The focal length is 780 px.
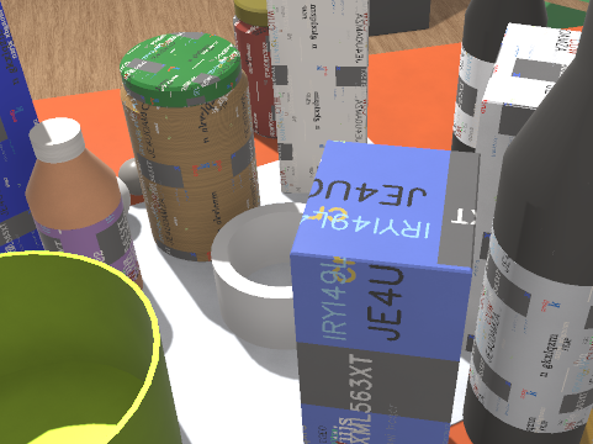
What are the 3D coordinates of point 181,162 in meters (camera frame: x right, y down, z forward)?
(-0.075, -0.039, 0.523)

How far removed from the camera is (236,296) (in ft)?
1.64

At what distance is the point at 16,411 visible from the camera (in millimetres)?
483

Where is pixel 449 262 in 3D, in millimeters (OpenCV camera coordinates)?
(55, 14, 280)

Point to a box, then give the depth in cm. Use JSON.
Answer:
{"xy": [317, 37], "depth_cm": 55.8}

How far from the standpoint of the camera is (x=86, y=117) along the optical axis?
0.76m

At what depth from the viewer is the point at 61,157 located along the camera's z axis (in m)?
0.48

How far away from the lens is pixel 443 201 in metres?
0.31

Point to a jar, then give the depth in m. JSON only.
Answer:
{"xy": [190, 137], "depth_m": 0.512}

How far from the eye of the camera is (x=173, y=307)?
551 millimetres

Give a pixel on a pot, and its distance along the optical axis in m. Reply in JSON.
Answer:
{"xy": [5, 421], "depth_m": 0.477}

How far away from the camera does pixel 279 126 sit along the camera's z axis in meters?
0.61

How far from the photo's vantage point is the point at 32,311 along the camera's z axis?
1.586 feet

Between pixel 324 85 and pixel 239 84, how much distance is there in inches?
3.19
